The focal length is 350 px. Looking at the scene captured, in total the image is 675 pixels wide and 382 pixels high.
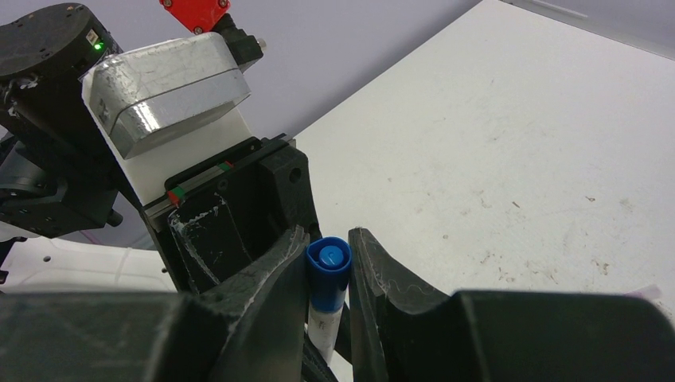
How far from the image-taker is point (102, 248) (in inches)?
15.62

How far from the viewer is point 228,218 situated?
0.472 feet

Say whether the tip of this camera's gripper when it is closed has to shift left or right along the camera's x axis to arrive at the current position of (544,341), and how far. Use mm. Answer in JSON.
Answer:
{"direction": "right", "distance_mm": 22}

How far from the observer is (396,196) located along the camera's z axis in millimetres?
563

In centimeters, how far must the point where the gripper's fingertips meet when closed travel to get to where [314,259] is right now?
2.4

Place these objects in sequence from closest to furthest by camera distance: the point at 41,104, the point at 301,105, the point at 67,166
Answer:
the point at 41,104, the point at 67,166, the point at 301,105

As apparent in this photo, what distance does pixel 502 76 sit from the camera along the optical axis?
627 millimetres

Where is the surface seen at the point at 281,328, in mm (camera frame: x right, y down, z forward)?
(-13, 32, 81)

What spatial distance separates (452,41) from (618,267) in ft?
1.70

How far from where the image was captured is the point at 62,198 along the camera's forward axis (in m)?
0.21

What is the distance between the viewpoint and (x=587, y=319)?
32mm

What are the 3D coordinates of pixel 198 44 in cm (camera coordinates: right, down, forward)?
(-4.3, -4.7, 10.9)

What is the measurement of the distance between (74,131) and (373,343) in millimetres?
176

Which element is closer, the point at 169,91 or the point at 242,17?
the point at 169,91

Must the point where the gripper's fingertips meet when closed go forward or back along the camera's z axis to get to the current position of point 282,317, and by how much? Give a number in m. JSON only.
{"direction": "back", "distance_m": 0.069}

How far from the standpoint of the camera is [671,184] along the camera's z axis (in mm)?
442

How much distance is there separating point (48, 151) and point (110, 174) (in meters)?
0.03

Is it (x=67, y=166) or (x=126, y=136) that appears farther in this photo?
(x=67, y=166)

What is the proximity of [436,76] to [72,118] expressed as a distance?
0.64 meters

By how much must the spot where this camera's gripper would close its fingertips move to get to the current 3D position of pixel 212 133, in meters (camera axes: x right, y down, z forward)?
(-0.051, -0.043, 0.002)

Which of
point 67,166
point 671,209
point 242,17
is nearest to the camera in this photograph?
point 67,166

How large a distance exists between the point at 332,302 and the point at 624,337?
0.11 metres

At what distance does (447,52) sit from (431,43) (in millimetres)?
52

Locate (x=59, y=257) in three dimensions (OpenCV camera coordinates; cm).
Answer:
(-30.3, 7.4, 37.5)

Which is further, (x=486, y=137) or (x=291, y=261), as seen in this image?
(x=486, y=137)

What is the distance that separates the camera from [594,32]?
0.62 metres

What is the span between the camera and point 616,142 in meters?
0.49
